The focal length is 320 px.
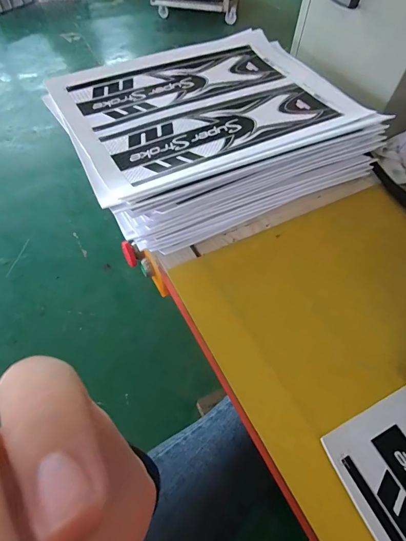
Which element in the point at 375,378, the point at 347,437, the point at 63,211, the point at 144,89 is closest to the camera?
the point at 347,437

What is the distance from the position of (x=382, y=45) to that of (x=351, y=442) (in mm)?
473

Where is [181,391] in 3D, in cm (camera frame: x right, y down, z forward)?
(-7.3, 41.6, 110.9)

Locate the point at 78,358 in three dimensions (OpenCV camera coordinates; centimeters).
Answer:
(-44.4, 31.4, 114.9)

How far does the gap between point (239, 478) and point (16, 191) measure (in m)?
1.557

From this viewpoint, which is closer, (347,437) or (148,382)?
(347,437)

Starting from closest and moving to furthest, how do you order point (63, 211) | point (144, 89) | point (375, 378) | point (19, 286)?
point (375, 378)
point (144, 89)
point (19, 286)
point (63, 211)

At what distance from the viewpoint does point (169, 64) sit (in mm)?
435

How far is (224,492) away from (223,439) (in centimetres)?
6.8

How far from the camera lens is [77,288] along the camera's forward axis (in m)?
1.264

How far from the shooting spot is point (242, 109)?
385mm

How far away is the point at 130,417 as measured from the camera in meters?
1.102

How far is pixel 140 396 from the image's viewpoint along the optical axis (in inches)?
44.32

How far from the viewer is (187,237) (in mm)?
357

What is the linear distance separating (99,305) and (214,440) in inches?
34.45

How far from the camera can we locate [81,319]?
3.944ft

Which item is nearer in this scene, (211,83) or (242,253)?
(242,253)

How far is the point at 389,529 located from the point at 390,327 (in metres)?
0.170

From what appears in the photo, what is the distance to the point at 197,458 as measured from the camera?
458mm

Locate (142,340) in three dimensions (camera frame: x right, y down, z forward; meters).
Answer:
(-0.224, 0.262, 1.195)

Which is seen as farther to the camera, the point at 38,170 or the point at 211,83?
the point at 38,170

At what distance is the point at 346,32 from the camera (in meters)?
0.450

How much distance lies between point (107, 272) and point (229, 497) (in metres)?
1.008
